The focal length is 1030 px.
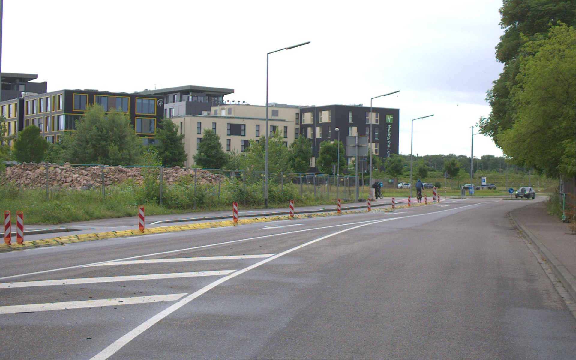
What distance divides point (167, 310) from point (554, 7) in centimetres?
4067

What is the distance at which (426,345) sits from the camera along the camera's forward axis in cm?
984

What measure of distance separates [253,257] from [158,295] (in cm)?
649

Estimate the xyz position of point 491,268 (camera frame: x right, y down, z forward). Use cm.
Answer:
(371, 165, 1853)

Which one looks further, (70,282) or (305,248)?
(305,248)

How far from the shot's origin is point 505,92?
169 ft

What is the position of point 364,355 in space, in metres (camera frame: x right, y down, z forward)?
(0.70, 1.57, 9.10)

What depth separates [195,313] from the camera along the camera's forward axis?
37.7 feet

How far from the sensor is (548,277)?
56.4 ft

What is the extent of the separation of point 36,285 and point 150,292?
147cm

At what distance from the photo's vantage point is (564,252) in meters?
22.0

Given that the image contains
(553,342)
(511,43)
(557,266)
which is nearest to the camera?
(553,342)

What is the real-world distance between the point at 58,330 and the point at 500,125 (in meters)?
43.9

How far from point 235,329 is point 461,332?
7.77 ft

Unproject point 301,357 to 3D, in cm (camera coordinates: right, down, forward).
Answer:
(14, 157, 894)

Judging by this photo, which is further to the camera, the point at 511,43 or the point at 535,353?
the point at 511,43

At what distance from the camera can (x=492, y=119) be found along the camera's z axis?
52735mm

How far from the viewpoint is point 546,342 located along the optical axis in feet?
33.8

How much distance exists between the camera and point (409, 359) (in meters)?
9.02

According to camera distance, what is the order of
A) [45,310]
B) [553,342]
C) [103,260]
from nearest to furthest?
[553,342] < [45,310] < [103,260]

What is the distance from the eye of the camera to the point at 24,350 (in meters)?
8.52

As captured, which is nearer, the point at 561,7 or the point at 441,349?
the point at 441,349

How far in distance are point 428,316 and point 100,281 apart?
4744 mm
